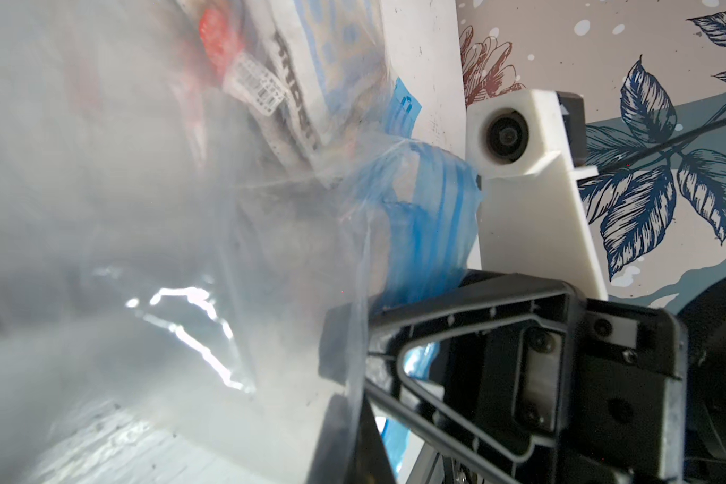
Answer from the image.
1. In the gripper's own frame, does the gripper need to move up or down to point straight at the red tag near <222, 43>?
up
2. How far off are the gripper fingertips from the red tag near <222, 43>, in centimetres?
11.3
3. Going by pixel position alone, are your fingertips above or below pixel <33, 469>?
above
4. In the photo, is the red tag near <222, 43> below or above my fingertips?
above
